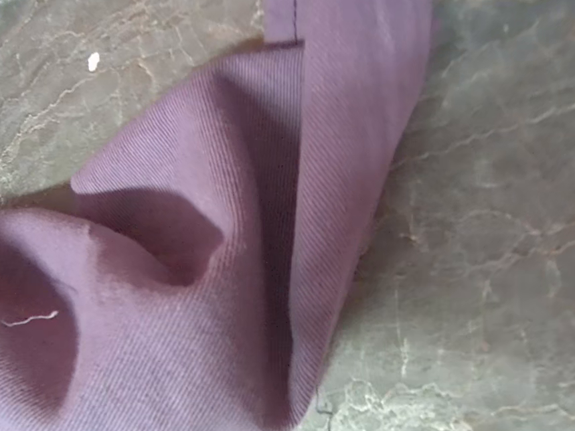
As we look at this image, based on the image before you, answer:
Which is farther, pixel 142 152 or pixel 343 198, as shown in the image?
pixel 142 152

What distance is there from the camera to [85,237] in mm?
159

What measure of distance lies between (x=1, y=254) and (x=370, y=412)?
0.518ft

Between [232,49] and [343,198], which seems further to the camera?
[232,49]

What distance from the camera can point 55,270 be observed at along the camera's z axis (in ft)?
0.55

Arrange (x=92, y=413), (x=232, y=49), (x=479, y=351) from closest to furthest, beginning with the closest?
(x=92, y=413) < (x=479, y=351) < (x=232, y=49)

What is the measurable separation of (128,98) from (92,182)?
1.57 inches

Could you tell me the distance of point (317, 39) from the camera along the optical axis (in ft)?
0.47

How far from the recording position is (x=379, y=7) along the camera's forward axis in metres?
0.15

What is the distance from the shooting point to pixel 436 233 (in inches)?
6.28

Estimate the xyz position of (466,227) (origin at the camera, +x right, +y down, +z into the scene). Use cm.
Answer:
(6.3, 0.4, 15.7)

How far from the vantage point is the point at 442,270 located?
0.16 m

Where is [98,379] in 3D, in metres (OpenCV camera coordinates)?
(-0.056, 0.046, 0.131)

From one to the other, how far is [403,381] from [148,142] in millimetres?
122

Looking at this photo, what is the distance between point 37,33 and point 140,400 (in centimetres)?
17.1

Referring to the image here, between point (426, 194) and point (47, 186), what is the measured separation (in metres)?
0.16

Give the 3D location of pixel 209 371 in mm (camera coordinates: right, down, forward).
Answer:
(-22, 42, 127)

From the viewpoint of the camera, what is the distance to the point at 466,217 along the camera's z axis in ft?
0.52

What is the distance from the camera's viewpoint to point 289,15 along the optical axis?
181mm

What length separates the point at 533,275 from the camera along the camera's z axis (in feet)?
0.49

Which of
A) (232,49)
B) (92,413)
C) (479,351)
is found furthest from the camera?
(232,49)

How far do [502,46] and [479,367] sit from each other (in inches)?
4.12

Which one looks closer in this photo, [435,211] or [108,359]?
[108,359]
